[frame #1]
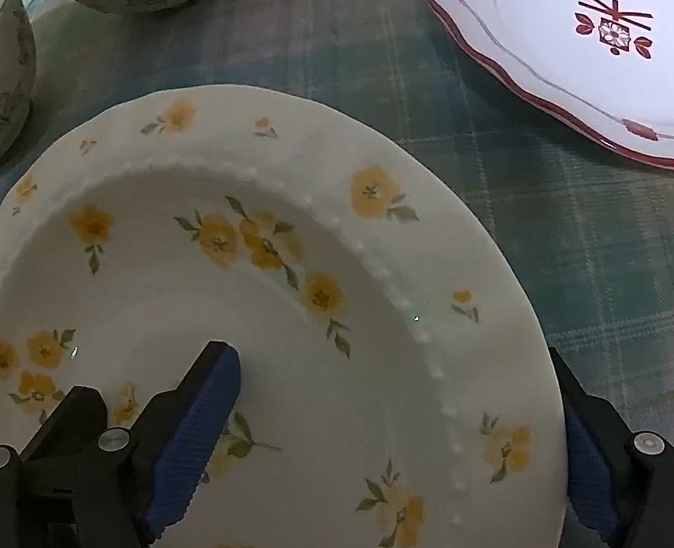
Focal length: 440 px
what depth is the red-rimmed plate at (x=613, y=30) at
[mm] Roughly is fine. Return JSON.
{"estimate_mm": 140}
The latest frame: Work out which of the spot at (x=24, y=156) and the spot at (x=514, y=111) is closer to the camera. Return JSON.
{"estimate": "spot at (x=514, y=111)"}
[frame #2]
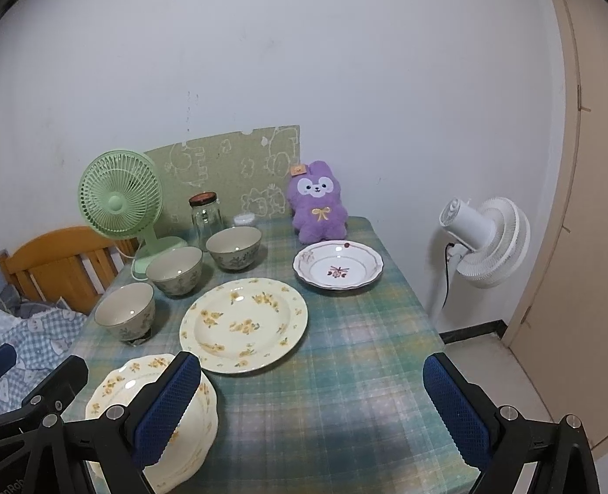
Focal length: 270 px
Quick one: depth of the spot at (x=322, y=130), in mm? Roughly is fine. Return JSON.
{"estimate_mm": 683}
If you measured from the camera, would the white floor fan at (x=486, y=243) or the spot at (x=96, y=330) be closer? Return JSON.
{"estimate": "spot at (x=96, y=330)"}
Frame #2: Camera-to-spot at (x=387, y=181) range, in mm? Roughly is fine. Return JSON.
{"estimate_mm": 762}
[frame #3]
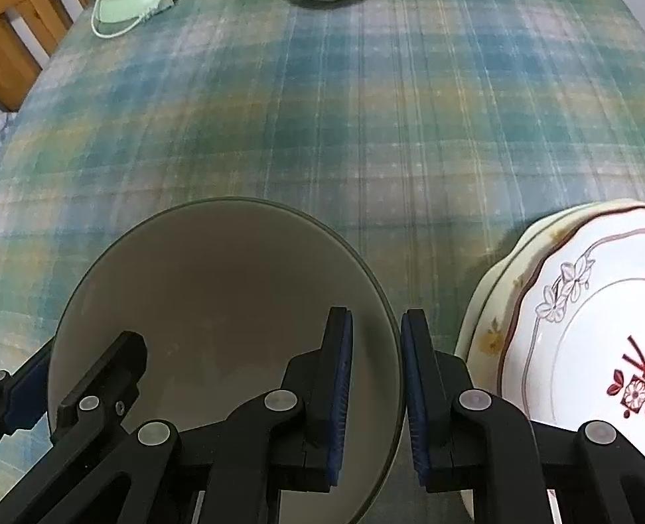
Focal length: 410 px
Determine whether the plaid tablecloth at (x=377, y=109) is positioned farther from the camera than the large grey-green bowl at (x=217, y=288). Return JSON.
{"estimate": true}
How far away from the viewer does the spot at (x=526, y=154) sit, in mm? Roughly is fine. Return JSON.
{"estimate_mm": 245}
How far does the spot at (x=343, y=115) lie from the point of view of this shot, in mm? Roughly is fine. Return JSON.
{"estimate_mm": 278}
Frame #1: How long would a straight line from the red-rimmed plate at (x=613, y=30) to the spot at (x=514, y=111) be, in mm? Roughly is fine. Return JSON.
{"estimate_mm": 69}
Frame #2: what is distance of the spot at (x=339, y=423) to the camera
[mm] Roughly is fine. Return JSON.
{"estimate_mm": 266}
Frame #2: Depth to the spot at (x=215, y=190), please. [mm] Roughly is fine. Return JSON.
{"estimate_mm": 736}
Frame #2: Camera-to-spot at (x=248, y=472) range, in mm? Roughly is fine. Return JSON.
{"estimate_mm": 214}
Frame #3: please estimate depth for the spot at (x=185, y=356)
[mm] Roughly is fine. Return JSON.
{"estimate_mm": 160}
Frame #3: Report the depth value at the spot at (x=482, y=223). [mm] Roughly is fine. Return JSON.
{"estimate_mm": 233}
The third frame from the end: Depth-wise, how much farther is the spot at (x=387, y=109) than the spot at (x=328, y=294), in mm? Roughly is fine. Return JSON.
{"estimate_mm": 42}
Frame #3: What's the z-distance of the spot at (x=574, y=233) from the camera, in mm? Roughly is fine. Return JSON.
{"estimate_mm": 165}
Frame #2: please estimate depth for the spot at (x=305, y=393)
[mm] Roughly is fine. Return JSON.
{"estimate_mm": 309}
